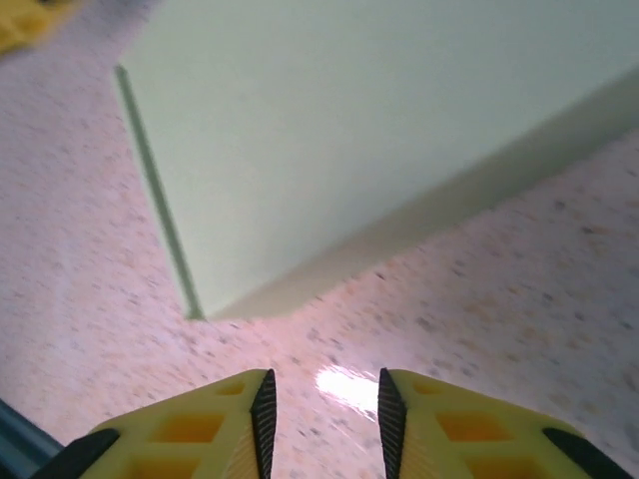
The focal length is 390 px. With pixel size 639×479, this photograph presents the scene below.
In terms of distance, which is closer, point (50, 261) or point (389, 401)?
point (389, 401)

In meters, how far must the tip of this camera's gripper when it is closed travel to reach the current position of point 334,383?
0.051

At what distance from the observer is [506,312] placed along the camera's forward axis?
11.0 centimetres

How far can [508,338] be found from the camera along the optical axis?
0.110 metres

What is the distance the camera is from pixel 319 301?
5.69 inches

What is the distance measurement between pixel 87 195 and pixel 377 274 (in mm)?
193

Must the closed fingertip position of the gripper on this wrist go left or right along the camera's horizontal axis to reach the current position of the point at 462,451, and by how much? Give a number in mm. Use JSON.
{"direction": "right", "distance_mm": 19}

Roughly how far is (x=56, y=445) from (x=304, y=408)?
0.217 metres

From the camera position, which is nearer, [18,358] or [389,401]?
[389,401]

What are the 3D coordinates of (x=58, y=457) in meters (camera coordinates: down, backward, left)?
(0.031, -0.056, 0.038)

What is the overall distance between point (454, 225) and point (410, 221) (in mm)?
25

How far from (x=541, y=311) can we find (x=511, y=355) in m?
0.015

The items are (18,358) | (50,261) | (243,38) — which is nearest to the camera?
(243,38)

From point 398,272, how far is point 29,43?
0.180 m

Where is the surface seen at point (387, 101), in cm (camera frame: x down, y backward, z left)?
(-3.3, -9.0, -1.5)

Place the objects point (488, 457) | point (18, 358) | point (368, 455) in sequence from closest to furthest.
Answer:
point (488, 457) < point (368, 455) < point (18, 358)

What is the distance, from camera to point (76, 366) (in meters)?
0.242

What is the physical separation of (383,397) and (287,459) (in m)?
0.087

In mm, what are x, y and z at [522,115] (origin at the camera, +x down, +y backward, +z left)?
(-25, -76, -40)

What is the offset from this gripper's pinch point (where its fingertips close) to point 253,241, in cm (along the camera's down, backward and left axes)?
(-3.5, -1.6, 2.0)

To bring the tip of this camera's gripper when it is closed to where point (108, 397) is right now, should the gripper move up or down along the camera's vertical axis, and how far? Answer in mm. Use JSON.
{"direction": "down", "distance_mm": 54}

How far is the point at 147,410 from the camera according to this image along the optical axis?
6.9 centimetres

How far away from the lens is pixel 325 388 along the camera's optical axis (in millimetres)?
143

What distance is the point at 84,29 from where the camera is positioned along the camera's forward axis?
23.4 cm

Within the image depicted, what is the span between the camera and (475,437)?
7.1 cm

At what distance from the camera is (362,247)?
107 millimetres

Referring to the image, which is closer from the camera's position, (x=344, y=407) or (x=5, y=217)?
(x=344, y=407)
